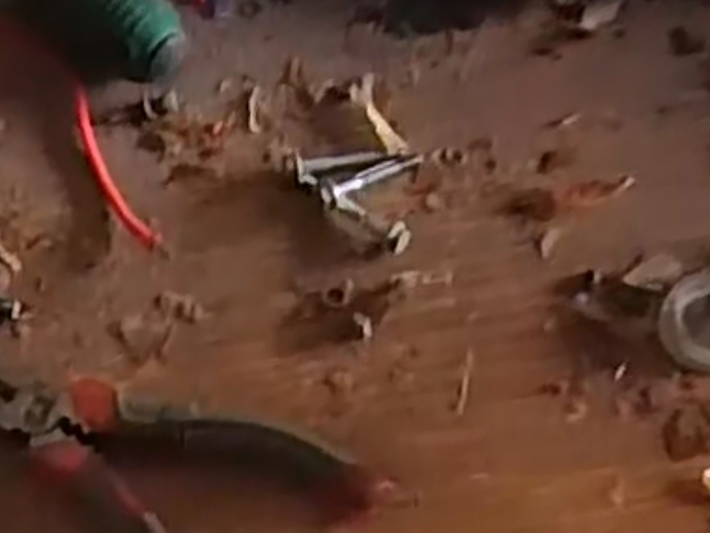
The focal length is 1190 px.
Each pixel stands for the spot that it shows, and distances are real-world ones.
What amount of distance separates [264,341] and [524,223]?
0.091 metres

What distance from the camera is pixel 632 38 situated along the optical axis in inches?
16.75

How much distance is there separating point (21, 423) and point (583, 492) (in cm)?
15.8

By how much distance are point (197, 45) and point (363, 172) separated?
3.32 inches

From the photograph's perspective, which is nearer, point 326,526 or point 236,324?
point 326,526

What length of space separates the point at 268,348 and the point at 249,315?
0.013 m

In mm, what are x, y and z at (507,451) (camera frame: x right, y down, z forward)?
(43, 53, 348)

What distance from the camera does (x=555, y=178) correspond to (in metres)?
0.392

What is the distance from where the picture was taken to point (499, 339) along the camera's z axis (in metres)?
0.364

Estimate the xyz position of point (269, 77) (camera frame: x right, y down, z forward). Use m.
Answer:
(-0.029, -0.065, 0.407)

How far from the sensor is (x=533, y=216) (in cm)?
38.6

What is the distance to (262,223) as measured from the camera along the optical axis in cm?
38.0

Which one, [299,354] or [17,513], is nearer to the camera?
[17,513]

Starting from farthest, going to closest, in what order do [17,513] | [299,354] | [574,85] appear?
1. [574,85]
2. [299,354]
3. [17,513]

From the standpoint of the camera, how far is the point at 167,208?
381 millimetres

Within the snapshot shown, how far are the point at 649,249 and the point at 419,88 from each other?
9.1cm

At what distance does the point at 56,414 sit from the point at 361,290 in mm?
100

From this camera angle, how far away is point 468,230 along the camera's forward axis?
380mm

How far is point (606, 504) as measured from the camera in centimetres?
34.0

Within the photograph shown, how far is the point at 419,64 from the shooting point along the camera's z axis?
0.413 m

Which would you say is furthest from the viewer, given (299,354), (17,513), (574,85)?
(574,85)

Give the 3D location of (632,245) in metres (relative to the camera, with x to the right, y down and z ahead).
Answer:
(0.084, -0.006, 0.382)

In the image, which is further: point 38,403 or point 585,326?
point 585,326
